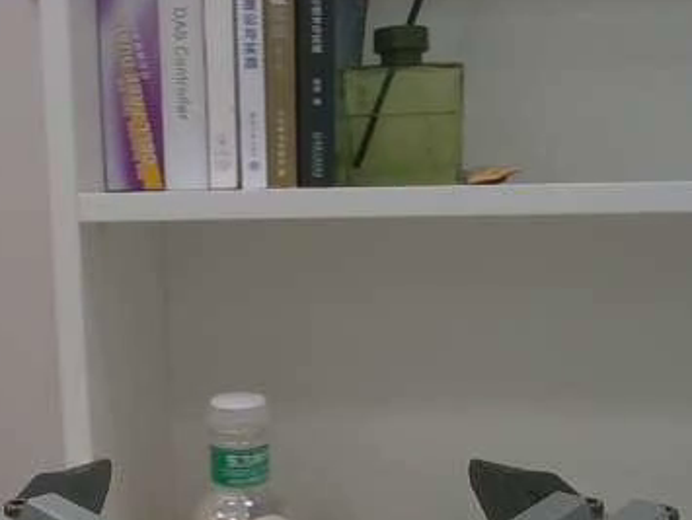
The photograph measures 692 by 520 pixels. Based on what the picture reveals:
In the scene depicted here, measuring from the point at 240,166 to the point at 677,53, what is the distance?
1.347 ft

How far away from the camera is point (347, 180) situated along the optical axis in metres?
0.585

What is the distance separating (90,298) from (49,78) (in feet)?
0.463

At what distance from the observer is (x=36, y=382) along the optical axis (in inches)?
28.59

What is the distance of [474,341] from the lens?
72.0 cm

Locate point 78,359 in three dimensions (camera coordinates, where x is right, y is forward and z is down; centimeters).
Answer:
(-17.1, 47.4, 6.4)

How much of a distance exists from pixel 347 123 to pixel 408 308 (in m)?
0.208

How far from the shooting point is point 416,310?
0.716 metres

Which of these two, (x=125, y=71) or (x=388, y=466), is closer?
(x=125, y=71)

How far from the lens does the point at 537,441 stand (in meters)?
0.729

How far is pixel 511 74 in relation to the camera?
69.9cm

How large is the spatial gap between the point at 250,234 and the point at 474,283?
8.22 inches

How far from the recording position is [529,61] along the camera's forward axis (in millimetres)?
699

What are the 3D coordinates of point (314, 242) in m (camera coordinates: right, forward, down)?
(-0.030, 0.709, -0.016)

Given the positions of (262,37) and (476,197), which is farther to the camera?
(262,37)

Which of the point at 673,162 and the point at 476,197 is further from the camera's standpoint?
the point at 673,162

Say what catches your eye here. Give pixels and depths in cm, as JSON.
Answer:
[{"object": "green label", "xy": [236, 462], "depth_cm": 50.0}]

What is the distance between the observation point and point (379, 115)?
578mm
